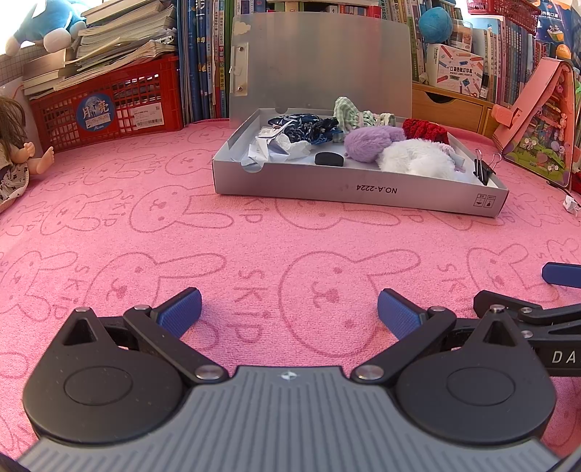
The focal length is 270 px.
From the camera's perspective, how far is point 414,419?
1.63 inches

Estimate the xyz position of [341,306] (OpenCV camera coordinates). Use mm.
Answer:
(31, 47, 157)

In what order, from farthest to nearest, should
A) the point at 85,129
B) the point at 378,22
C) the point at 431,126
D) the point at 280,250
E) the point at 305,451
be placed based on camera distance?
1. the point at 85,129
2. the point at 378,22
3. the point at 431,126
4. the point at 280,250
5. the point at 305,451

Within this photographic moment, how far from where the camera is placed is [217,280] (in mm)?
172

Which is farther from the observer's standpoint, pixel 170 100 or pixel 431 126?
pixel 170 100

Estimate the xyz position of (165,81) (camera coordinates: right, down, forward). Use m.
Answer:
(-0.220, -0.257, 0.389)

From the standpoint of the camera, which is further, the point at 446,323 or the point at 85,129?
the point at 85,129

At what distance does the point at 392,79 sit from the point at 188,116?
0.377m

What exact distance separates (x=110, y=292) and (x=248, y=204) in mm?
140

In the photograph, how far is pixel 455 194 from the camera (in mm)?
225

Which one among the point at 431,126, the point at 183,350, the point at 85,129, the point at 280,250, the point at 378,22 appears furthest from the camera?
the point at 85,129

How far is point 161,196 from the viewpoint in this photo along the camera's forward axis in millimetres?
254

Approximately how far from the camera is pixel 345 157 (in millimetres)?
327

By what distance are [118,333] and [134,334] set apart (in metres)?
0.011

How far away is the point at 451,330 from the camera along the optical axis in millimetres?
80

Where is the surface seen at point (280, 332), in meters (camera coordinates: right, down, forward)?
(-0.006, 0.058, 0.143)

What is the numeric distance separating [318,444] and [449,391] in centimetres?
3.3

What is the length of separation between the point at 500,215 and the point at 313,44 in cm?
39.1

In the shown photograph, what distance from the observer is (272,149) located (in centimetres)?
27.3

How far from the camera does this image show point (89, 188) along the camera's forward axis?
0.276 metres

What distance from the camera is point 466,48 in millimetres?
381

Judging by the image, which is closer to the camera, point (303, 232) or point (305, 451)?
point (305, 451)

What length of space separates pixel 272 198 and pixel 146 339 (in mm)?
191
